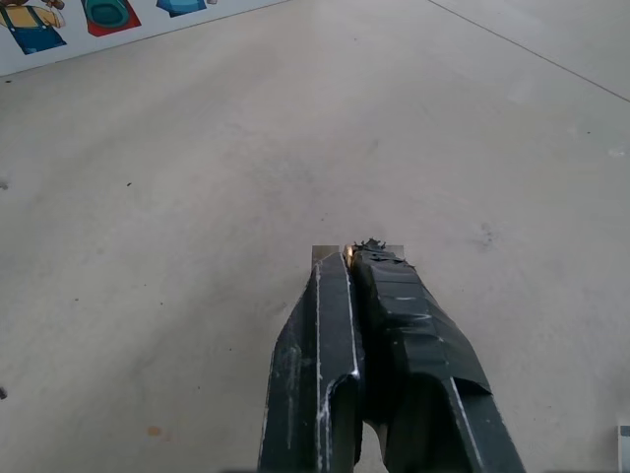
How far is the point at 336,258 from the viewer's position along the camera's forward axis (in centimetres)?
8.8

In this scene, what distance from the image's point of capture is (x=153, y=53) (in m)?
0.204

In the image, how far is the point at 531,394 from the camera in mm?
122

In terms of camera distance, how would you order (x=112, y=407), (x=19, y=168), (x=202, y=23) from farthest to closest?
(x=202, y=23) → (x=19, y=168) → (x=112, y=407)

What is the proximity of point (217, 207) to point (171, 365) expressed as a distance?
6.3 centimetres

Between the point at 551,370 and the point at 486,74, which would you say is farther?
the point at 486,74

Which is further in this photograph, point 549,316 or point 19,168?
point 19,168

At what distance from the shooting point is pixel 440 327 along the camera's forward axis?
0.210ft

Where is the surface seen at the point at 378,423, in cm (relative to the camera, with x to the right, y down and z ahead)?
(1.2, 3.2, 6.4)

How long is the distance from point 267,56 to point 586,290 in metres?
0.181

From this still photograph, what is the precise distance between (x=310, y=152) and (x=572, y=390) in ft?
0.431

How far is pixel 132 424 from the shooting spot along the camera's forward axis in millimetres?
120

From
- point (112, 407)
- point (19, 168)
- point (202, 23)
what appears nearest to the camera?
point (112, 407)

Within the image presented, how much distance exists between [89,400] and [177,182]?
0.288 ft

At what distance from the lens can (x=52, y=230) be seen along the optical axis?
0.153m

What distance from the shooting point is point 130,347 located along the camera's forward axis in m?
0.132

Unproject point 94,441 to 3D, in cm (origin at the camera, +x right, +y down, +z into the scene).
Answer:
(-6.6, 6.4, 11.7)

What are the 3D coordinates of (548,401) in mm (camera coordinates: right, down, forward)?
(76, 53, 121)

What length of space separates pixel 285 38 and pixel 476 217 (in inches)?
5.48

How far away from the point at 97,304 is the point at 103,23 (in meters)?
0.134

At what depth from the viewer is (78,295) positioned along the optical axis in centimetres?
14.1

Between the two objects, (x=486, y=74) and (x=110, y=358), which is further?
(x=486, y=74)

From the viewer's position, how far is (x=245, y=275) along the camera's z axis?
0.145 meters
